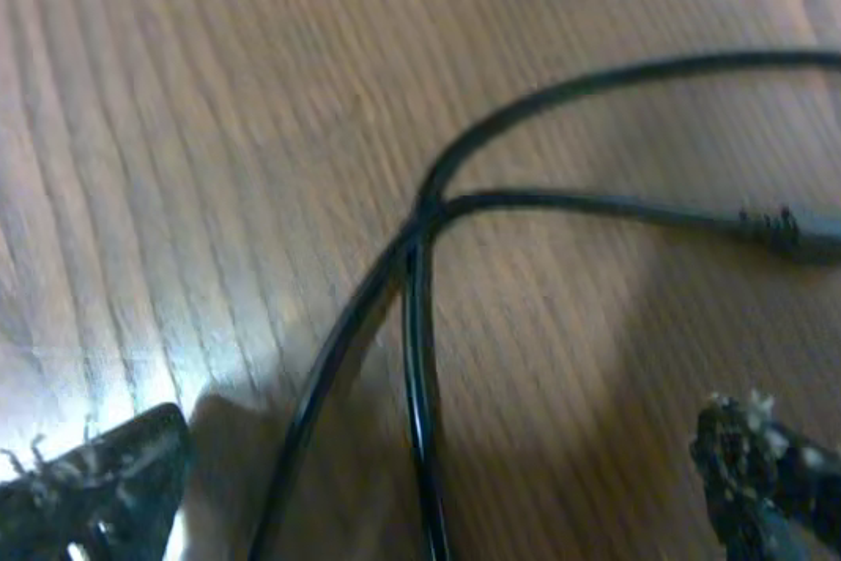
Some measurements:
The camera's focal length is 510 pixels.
**Question:** Stitching this image onto the left end of a panorama, would the wood grain sit nearer the stitch line than the far edge?
**Answer:** No.

**Question:** Poking the wood grain so it moves toward the image's vertical centre line: left or right side?
**Answer:** Left.

